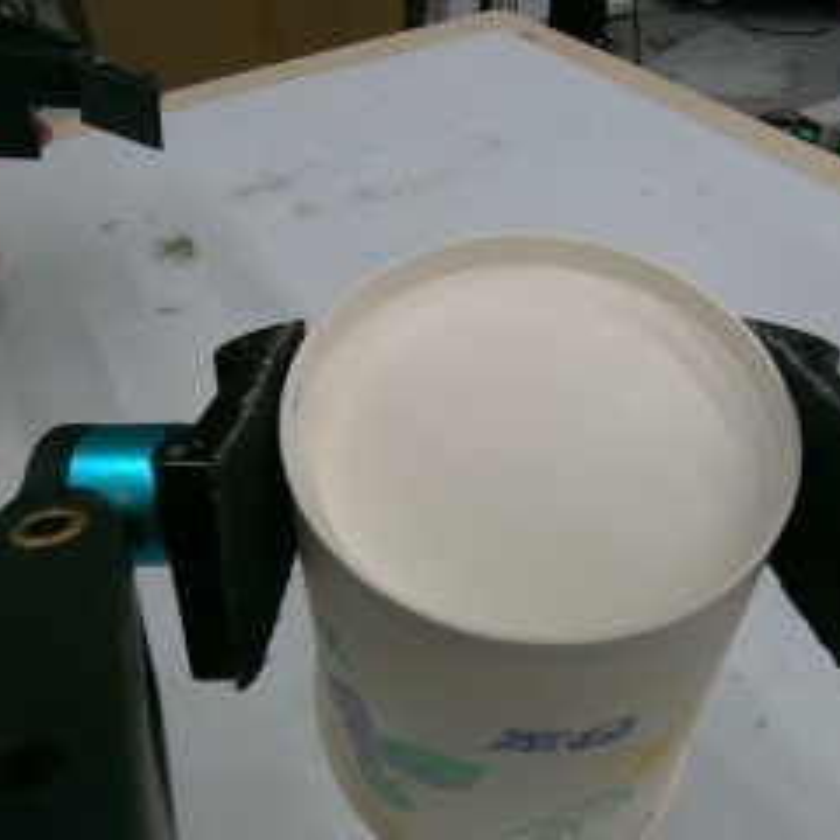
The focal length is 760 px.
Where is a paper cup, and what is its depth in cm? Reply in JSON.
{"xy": [544, 421], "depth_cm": 8.9}
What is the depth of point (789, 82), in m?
2.142
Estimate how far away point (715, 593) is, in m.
0.075
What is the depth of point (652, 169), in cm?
45.8
